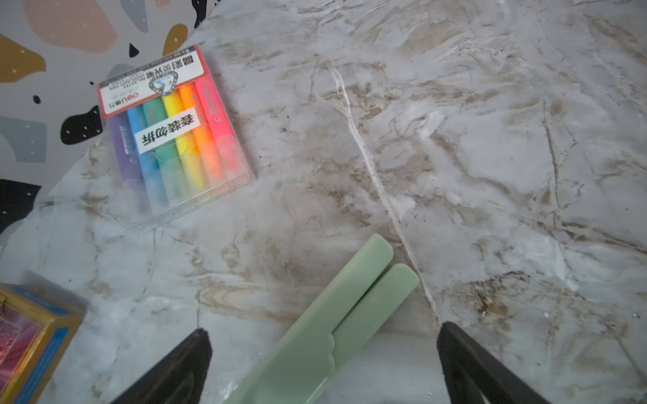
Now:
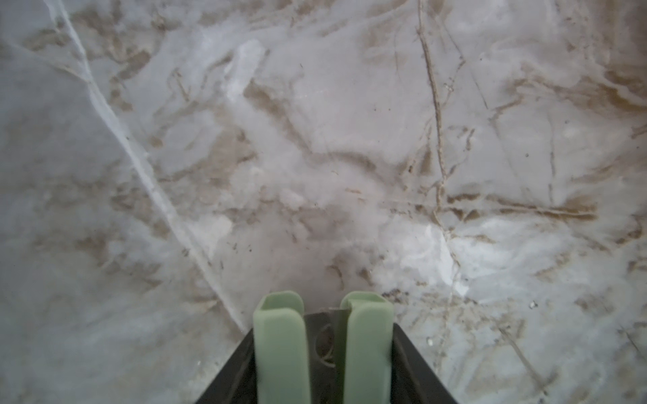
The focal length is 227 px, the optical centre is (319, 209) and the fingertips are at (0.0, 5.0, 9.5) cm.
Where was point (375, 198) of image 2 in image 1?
[508, 210]
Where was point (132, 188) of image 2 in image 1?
[362, 171]
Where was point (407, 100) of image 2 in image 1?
[534, 158]
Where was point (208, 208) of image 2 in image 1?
[402, 191]
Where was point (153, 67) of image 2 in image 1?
[382, 115]
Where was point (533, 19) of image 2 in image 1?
[629, 126]
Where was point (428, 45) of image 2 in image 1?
[550, 130]
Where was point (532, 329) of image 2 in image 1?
[635, 333]
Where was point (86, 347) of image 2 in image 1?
[324, 248]
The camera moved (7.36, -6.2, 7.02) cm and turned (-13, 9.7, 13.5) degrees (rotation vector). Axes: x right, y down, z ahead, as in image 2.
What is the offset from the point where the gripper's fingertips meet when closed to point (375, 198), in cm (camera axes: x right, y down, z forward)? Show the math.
Match in image 1: (508, 210)
Lens distortion: small
With the camera's turn undone = (508, 210) rotated by (13, -9.7, -13.5) degrees = (447, 124)
Shift in y = 124 - 198 = -74 px
Pixels from centre = 124 - 209 = -85 px
Depth = (focal length * move down - pixels from centre * move ahead) / shift = (227 * (-6.2) - (-85) * 7.02) / (-74) = (-1407.4 - (-596.7)) / (-74) = -810.7 / (-74) = 11.0 cm
Right of the camera = (x - centre x) * depth / focal length = (375 - 319) * 11.0 / 227 = 2.7 cm
Down from the camera = (y - centre y) * depth / focal length = (198 - 209) * 11.0 / 227 = -0.5 cm
Offset = (right, down, depth) - fingertips = (2.7, -0.5, 11.0) - (0.0, 5.0, 9.5) = (2.7, -5.5, 1.5) cm
Between the fingers? no
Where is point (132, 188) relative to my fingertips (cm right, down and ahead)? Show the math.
Match in image 1: (362, 171)
Lens distortion: small
With the camera's turn undone = (362, 171) rotated by (13, -9.7, -13.5) degrees = (308, 111)
Shift in x = 308 - 132 = 176 px
Pixels from centre = 308 - 319 = -11 px
Depth = (focal length * move right - pixels from centre * move ahead) / shift = (227 * 7.36 - (-11) * 7.02) / 176 = (1670.72 - (-77.22)) / 176 = 1747.94 / 176 = 9.9 cm
Right of the camera = (x - centre x) * depth / focal length = (132 - 319) * 9.9 / 227 = -8.2 cm
Down from the camera = (y - centre y) * depth / focal length = (188 - 209) * 9.9 / 227 = -0.9 cm
Offset = (right, down, depth) - fingertips = (-8.2, -0.9, 9.9) - (0.0, 5.0, 9.5) = (-8.2, -5.9, 0.4) cm
Between the fingers? no
